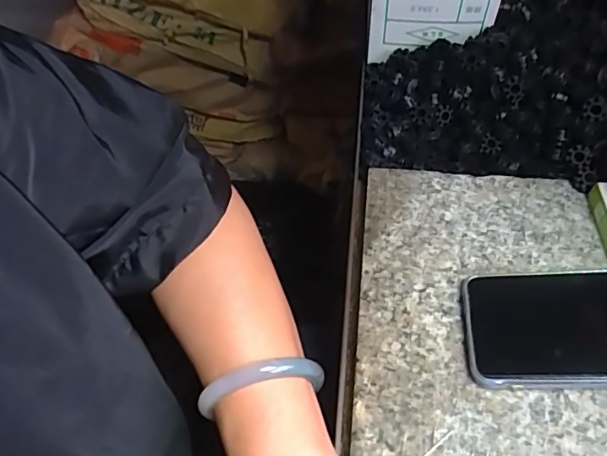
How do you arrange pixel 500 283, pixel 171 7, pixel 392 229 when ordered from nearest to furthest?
pixel 500 283 < pixel 392 229 < pixel 171 7

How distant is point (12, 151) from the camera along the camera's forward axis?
23.0cm

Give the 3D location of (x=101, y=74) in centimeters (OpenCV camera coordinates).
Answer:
(-11.4, -8.7, 29.8)

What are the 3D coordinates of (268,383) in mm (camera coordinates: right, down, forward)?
(-18, 81, 273)

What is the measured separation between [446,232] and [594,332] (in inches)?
4.62

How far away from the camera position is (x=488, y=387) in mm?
302

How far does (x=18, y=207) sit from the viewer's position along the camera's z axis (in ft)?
0.730

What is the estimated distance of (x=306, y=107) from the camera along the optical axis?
1.239 meters

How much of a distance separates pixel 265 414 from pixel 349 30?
90.3 centimetres

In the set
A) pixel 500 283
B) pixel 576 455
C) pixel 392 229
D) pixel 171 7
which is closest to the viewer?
pixel 576 455

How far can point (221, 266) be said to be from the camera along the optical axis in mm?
298

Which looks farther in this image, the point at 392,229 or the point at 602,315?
the point at 392,229

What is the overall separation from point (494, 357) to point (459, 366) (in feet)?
0.074

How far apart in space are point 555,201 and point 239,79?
990 millimetres

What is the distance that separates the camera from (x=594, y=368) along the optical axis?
28.4 centimetres

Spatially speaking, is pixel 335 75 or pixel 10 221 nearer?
pixel 10 221

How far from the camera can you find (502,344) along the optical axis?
307 millimetres

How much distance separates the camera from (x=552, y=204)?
38.8 centimetres

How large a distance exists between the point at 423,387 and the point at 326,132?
1.022 meters

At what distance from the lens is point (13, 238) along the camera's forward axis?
8.71 inches

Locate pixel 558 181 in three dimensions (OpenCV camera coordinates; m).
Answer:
(0.205, -0.037, 0.400)

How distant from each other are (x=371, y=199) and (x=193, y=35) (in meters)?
0.878

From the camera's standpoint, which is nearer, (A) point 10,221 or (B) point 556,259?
(A) point 10,221
